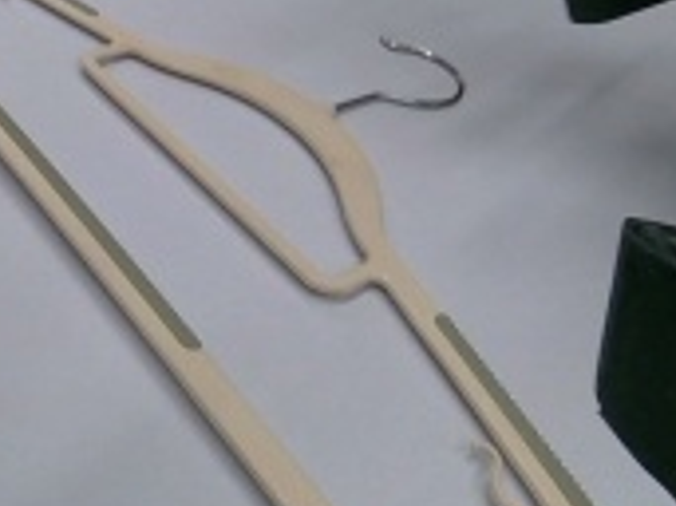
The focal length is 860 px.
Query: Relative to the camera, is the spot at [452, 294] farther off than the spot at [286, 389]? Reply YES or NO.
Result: YES
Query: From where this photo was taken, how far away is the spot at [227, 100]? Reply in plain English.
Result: In this image, the depth of the spot at [227, 100] is roughly 34.2 centimetres.
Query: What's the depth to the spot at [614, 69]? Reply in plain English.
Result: The spot at [614, 69] sits 43.3 centimetres from the camera.
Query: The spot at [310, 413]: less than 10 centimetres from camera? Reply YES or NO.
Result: NO
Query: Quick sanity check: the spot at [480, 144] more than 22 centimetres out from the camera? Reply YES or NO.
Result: YES
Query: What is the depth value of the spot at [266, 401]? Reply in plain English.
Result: The spot at [266, 401] has a depth from the camera of 24.0 centimetres.
